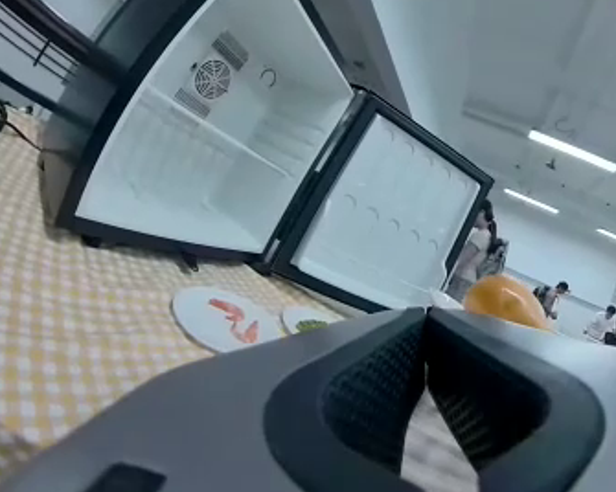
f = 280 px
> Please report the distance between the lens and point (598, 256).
386.8 cm
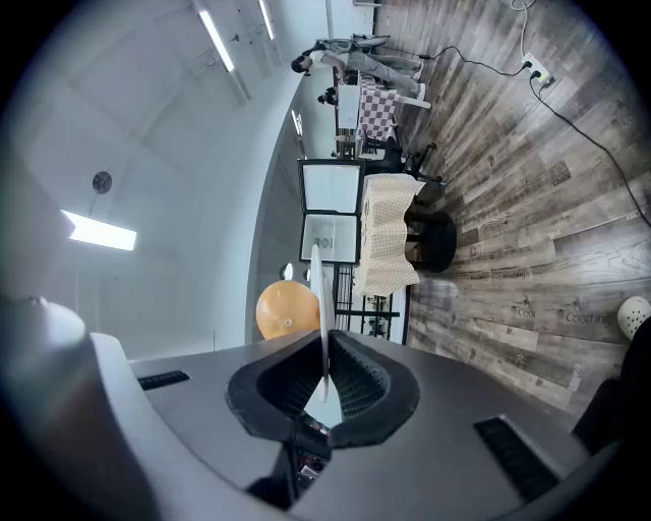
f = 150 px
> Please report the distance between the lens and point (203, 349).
178.2 cm
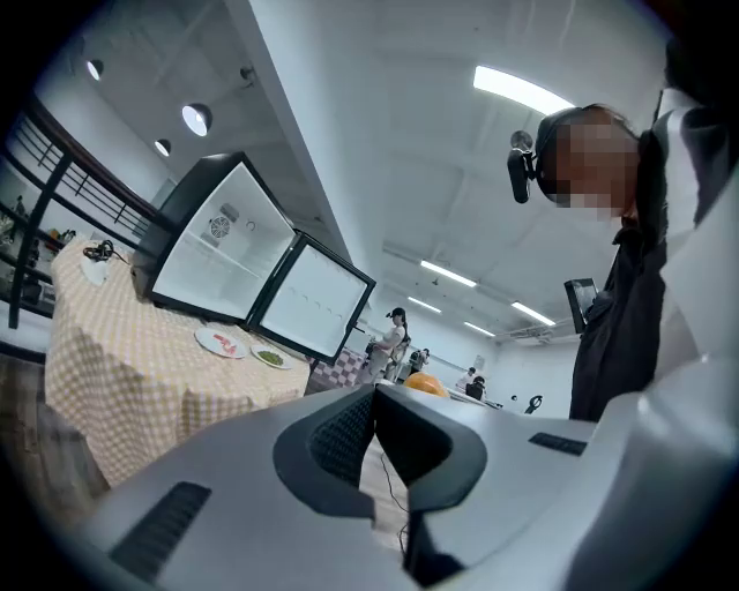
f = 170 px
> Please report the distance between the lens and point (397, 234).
434.2 cm
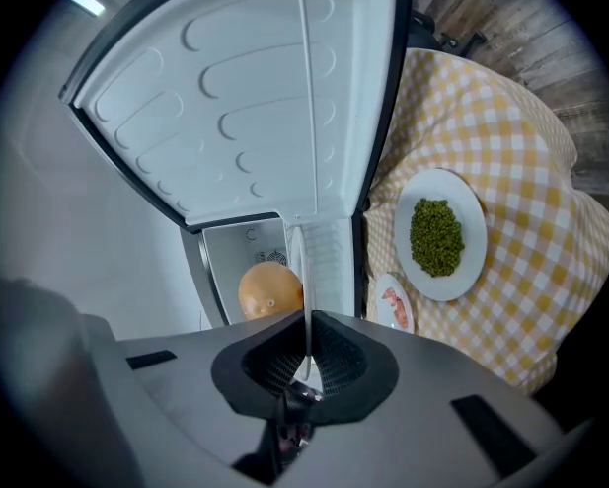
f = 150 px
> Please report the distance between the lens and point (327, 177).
23.9 cm
